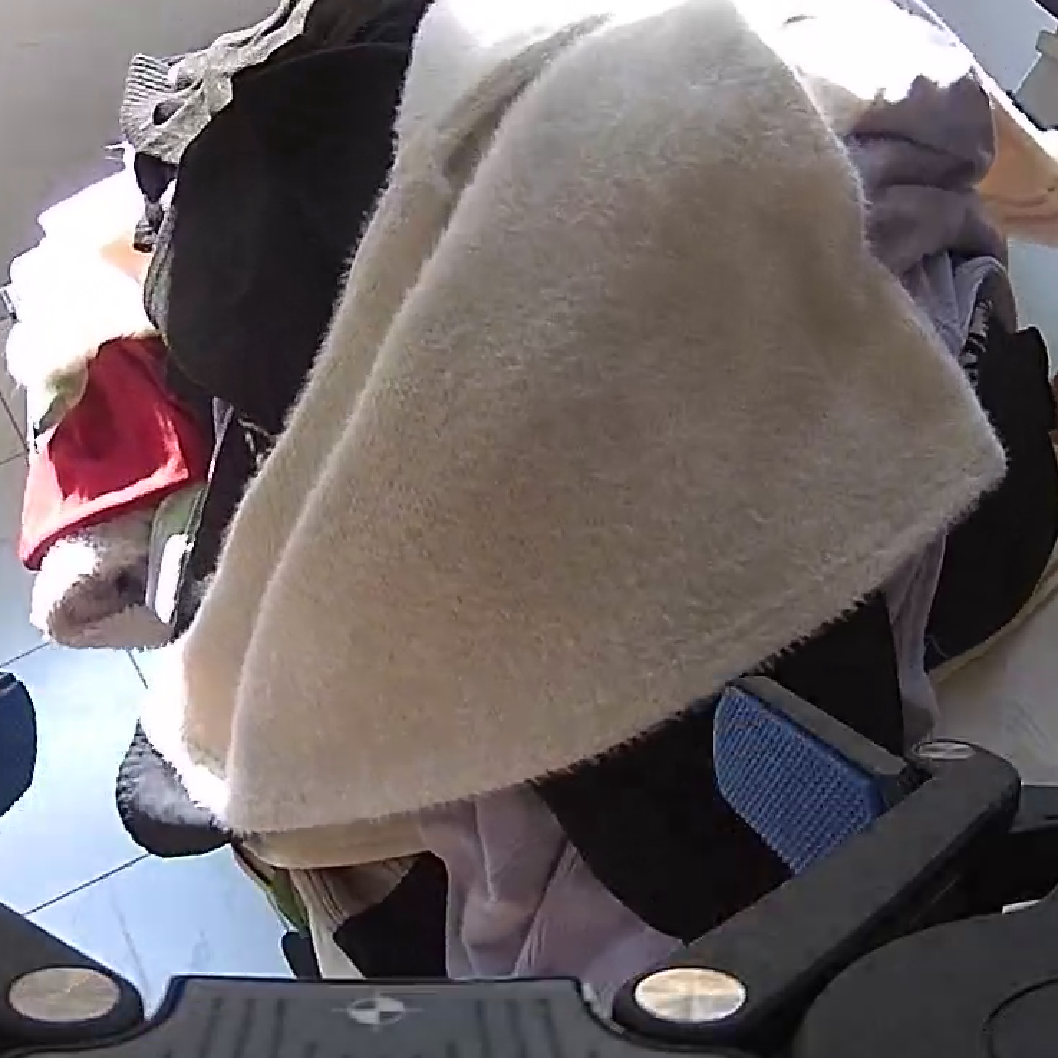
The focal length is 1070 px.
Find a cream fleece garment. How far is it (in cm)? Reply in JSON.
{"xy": [620, 421], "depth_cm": 36.1}
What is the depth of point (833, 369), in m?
0.368
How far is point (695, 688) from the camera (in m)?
0.357
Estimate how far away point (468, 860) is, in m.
0.414
